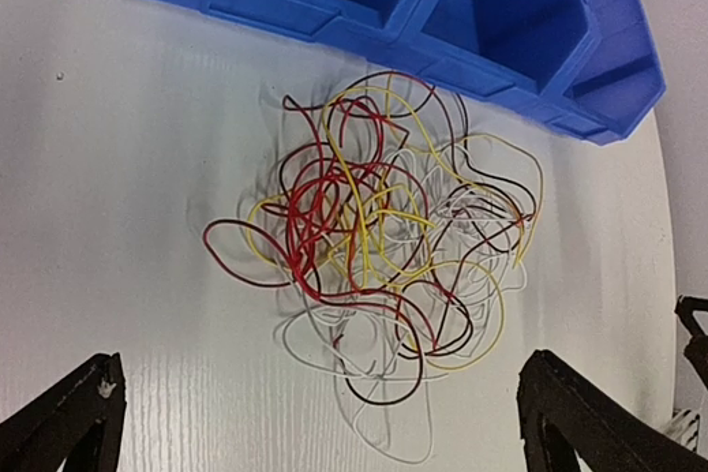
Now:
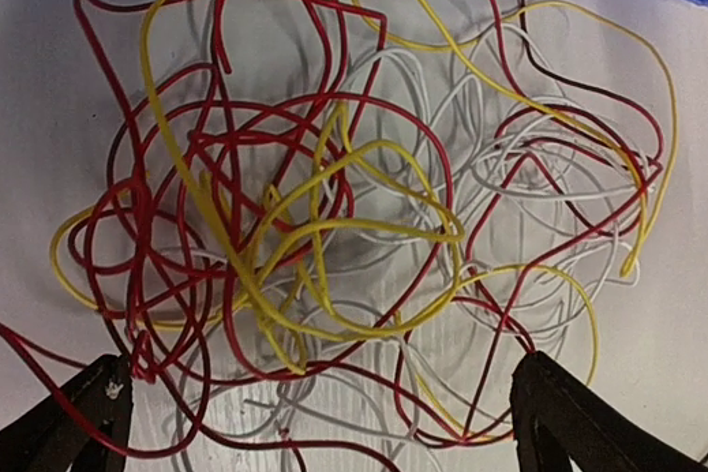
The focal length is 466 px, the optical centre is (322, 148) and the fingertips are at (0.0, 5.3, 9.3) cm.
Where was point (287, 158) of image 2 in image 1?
[350, 193]
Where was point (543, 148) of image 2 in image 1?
[471, 207]
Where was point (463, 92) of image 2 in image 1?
[432, 176]
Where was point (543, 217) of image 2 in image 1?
[470, 241]
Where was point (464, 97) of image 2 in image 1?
[433, 178]
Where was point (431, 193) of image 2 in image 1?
[416, 219]
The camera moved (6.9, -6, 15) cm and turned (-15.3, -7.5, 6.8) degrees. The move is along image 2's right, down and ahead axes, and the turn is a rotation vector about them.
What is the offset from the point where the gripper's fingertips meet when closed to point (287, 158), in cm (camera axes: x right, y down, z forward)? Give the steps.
Match in image 1: (350, 193)
Lens distortion: small
Corrected for the turn = (350, 193) rotated by (15.3, 7.5, -6.8) degrees = (411, 60)
Parallax in x = 411 - 287 = 124 px
Pixels from centre = 411 - 322 = 89 px
Depth = (focal length * move right - pixels from centre * move ahead) / parallax = (466 * 6.9 - 89 * 15) / 124 = (3215.4 - 1335) / 124 = 1880.4 / 124 = 15.2 cm
Right of the camera = (x - centre x) * depth / focal length = (287 - 322) * 15.2 / 466 = -1.1 cm
Down from the camera = (y - centre y) * depth / focal length = (158 - 148) * 15.2 / 466 = 0.3 cm
From the fingertips = (right, down, depth) - fingertips = (-1.1, 0.3, 15.2) - (0.0, 5.3, 9.3) = (-1.1, -5.0, 5.9) cm
Between the fingers? no
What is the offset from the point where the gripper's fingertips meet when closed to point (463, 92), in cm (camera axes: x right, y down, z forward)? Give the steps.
Match in image 1: (432, 176)
Lens distortion: small
Corrected for the turn = (432, 176) rotated by (15.3, 7.5, -6.8) degrees = (498, 31)
Parallax in y = 31 - 92 = -61 px
Pixels from centre = 31 - 148 = -117 px
Depth = (focal length * move down - pixels from centre * move ahead) / parallax = (466 * (-6) - (-117) * 15) / (-61) = (-2796 - (-1755)) / (-61) = -1041 / (-61) = 17.1 cm
Right of the camera ~ 5.3 cm
Down from the camera ~ -2.1 cm
From the fingertips = (right, down, depth) - fingertips = (5.3, -2.1, 17.1) - (0.0, 5.3, 9.3) = (5.3, -7.4, 7.8) cm
Between the fingers? no
